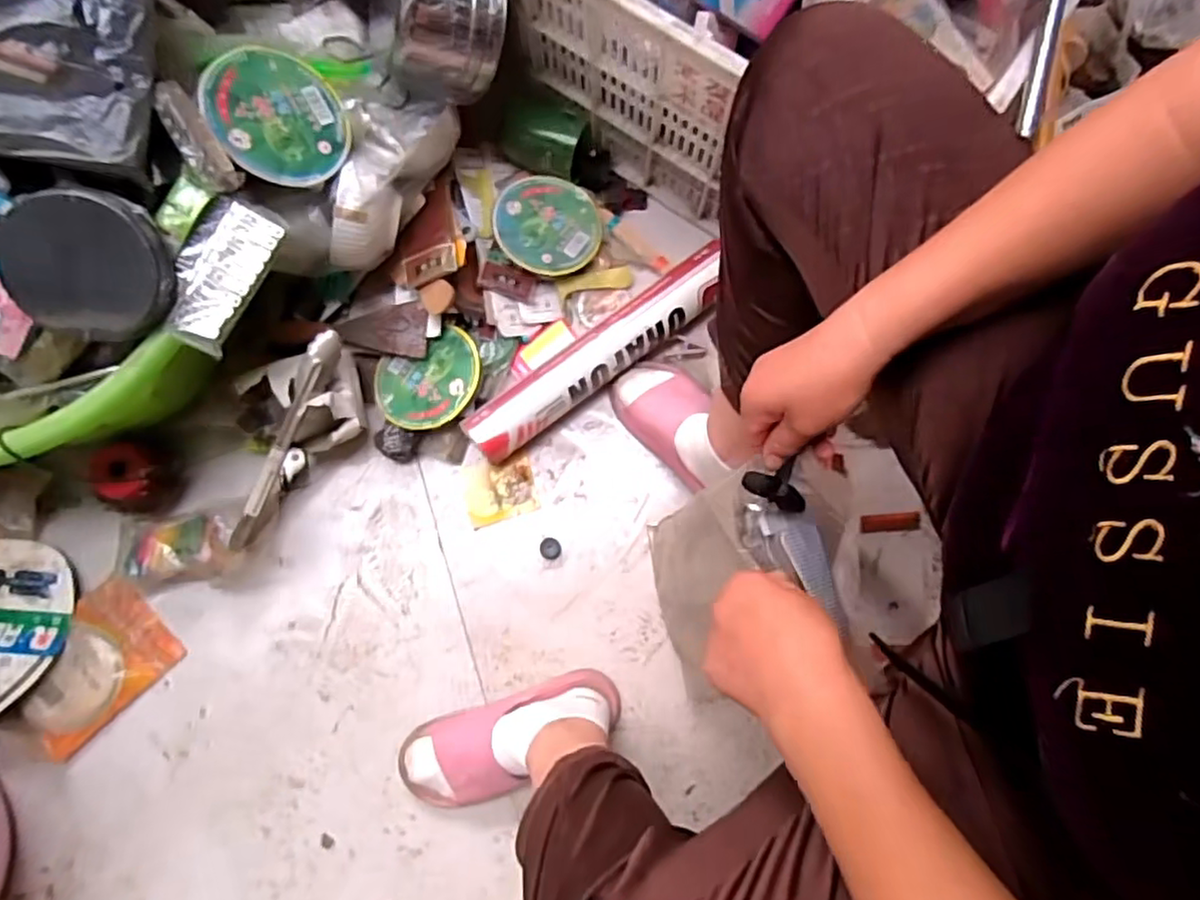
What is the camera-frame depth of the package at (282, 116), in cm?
66.7
